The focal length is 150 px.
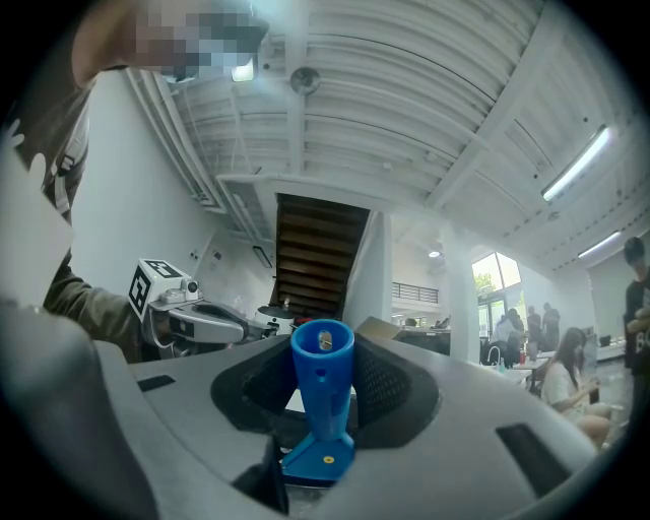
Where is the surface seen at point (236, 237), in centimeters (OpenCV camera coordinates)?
(-194.5, -47.9, 303.5)

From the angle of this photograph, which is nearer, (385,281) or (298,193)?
(385,281)

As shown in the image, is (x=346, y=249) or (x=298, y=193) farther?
(x=346, y=249)

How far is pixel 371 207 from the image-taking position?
1.78 meters

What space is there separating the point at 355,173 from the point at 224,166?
1.71 m

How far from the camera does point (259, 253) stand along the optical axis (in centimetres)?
338.6

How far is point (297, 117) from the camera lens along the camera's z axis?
105.2 centimetres

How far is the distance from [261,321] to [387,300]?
151.4 centimetres

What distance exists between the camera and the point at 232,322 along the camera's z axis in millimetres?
172

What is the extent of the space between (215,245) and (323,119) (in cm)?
272.1

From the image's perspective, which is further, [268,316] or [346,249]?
[346,249]

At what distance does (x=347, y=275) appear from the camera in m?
2.60

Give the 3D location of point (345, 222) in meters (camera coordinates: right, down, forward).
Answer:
(0.282, -0.527, 2.184)

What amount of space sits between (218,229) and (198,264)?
77.7 centimetres

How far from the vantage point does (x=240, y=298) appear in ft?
4.14

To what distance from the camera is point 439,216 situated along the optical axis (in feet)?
5.42

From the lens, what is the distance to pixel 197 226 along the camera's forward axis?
2.02 meters

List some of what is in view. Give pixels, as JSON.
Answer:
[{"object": "squeegee", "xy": [322, 391]}]
